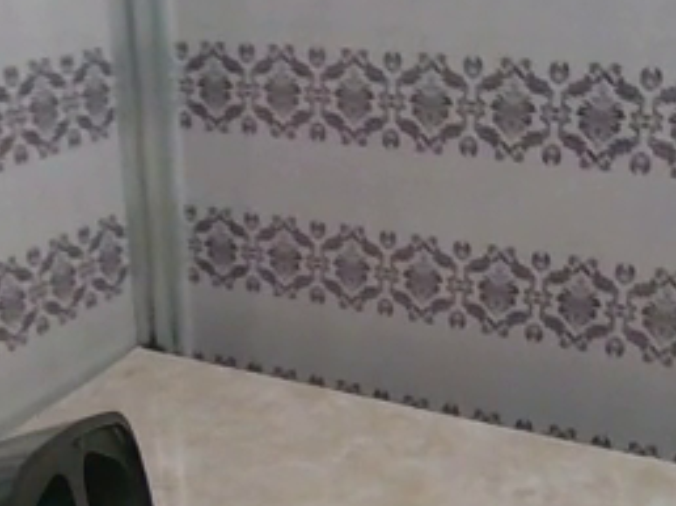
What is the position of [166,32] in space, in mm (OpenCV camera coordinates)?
(-136, -171, 835)

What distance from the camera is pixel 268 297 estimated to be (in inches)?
34.21

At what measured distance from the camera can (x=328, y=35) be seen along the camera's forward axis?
0.78 m

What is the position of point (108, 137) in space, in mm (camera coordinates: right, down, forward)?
(-185, -91, 838)

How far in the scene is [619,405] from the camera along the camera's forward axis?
0.76 m

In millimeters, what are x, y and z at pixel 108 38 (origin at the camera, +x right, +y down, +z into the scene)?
(-180, -166, 824)

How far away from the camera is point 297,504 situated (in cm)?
62.6

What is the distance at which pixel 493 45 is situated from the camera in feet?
2.40

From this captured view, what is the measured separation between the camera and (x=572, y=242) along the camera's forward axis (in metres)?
0.74

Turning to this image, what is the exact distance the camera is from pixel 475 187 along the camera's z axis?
30.05 inches

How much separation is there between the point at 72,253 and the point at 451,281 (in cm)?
29.7

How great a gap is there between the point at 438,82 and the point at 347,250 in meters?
0.15

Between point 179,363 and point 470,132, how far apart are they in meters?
0.29

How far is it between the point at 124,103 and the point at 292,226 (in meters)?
0.17

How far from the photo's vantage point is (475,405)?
2.654 feet

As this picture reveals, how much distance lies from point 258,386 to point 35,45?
29.6cm

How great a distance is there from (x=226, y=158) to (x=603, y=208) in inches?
11.88

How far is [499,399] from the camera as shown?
2.626 ft
